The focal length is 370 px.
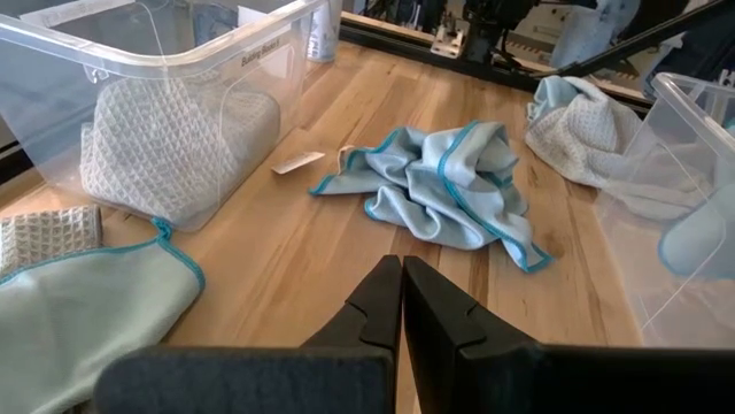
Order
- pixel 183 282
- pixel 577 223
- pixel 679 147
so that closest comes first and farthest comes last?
1. pixel 183 282
2. pixel 679 147
3. pixel 577 223

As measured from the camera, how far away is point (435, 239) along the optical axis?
32.8cm

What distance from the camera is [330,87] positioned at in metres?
0.537

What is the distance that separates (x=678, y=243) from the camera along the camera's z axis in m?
0.282

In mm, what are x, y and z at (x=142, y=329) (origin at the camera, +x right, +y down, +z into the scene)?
(-132, 69, 214)

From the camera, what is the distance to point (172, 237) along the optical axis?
293 millimetres

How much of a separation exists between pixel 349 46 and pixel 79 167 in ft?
1.679

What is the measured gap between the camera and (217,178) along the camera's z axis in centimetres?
30.6

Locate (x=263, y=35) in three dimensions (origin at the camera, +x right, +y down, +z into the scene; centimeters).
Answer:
(-7.6, -12.5, 26.4)

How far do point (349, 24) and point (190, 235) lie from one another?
1.903 feet

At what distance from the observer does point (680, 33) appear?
0.575 meters

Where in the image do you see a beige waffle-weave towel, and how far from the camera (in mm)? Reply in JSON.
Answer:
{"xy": [173, 143], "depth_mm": 255}

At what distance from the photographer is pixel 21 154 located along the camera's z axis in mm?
318

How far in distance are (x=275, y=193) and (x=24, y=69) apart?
18.8 cm

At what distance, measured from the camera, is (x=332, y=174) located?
1.195 ft

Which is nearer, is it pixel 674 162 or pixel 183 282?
pixel 183 282

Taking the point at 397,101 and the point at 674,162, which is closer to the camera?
the point at 674,162

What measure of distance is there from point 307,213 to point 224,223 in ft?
0.233
